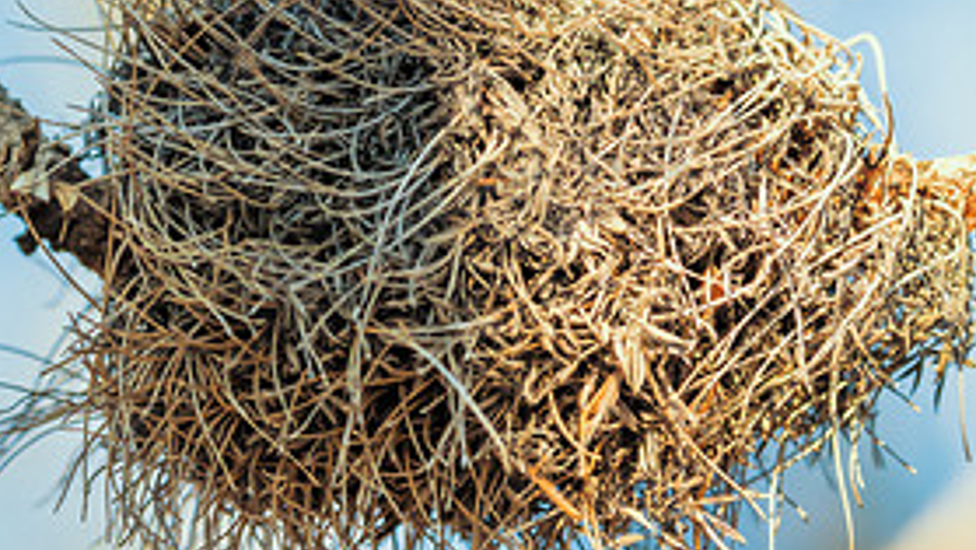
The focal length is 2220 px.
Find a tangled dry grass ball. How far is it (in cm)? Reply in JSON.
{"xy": [477, 239], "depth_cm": 22.5}
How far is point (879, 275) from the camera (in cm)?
23.5
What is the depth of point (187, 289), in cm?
22.4
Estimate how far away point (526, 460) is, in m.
0.228
